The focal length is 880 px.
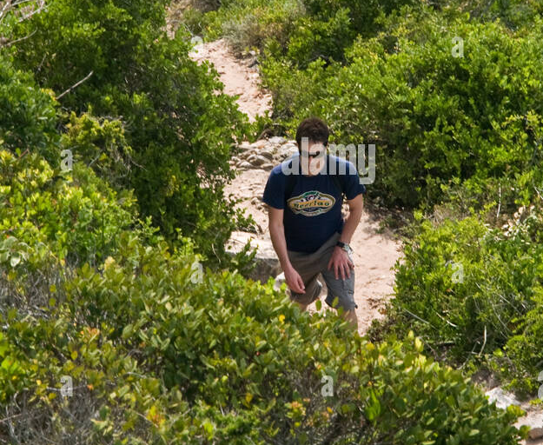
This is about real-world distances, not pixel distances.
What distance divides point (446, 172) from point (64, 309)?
6.46 m

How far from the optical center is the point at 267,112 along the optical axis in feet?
40.5

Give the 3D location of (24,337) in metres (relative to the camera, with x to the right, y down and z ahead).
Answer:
(-1.40, 0.65, 5.12)

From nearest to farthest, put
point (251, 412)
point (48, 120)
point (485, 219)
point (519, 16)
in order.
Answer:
point (251, 412)
point (48, 120)
point (485, 219)
point (519, 16)

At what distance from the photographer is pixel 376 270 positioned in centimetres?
1001

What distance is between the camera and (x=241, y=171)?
37.1 ft

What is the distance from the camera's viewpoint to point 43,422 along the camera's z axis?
4859 mm

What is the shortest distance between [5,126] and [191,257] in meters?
2.46

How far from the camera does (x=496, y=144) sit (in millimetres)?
10727

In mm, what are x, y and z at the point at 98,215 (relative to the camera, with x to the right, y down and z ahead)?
(-1320, -52, 6836)

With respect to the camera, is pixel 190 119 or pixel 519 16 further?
pixel 519 16

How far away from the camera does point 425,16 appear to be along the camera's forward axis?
13827 mm

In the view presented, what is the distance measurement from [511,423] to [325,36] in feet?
31.6

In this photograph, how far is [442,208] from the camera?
10.0 metres

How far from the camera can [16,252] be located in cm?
580

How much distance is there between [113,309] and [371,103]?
649 cm

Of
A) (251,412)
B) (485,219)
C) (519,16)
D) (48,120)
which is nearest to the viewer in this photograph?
(251,412)

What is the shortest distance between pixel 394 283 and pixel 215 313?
412cm

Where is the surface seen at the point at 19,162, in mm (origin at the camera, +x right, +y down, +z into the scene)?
(-2009, -479, 7161)

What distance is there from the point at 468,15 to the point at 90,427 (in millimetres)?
11214

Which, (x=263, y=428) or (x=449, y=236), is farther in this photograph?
(x=449, y=236)

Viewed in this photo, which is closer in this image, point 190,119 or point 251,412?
point 251,412

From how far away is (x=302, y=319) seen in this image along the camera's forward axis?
18.1 ft
